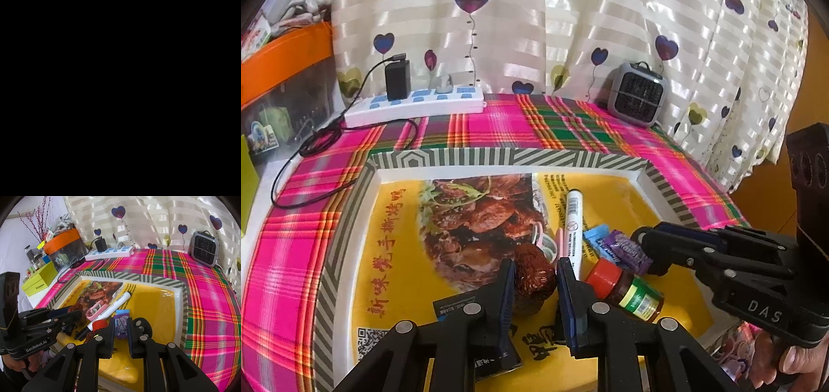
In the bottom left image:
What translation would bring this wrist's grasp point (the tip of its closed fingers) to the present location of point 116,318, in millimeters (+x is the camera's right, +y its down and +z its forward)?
(-6, 0, 28)

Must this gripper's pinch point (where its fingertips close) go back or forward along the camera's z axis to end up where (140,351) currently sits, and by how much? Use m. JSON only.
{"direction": "back", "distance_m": 0.063}

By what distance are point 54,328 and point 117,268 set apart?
277 millimetres

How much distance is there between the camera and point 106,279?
265 millimetres

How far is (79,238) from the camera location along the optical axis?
445mm

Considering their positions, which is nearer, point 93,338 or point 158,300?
point 93,338

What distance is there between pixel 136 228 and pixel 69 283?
1.192ft

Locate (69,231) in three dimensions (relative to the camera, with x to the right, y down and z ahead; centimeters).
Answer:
(-27.7, -36.0, 35.3)

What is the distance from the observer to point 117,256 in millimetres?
386

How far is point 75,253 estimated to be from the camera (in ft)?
1.60

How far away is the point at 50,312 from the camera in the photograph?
0.423 feet

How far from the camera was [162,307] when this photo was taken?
0.554 feet

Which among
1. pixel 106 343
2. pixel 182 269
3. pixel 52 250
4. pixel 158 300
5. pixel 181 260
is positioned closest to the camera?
pixel 106 343

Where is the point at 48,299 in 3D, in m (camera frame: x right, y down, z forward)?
(-0.297, 0.011, 0.300)

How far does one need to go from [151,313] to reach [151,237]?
1.176 feet

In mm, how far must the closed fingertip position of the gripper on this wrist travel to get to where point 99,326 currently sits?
34

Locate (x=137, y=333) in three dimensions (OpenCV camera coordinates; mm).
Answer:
(18, 37, 87)

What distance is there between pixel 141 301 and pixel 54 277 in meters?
0.52

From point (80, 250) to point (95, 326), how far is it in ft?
1.82

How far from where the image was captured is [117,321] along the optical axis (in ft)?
0.49

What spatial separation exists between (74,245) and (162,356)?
0.62 meters

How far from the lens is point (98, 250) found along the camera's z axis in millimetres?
419

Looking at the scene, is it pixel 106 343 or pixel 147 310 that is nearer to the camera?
pixel 106 343

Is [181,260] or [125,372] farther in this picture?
[181,260]

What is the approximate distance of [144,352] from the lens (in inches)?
2.57

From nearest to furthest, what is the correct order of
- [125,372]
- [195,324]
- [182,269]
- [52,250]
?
[125,372]
[195,324]
[182,269]
[52,250]

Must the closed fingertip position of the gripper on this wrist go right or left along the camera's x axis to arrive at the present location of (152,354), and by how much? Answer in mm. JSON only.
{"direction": "right", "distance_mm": 24}
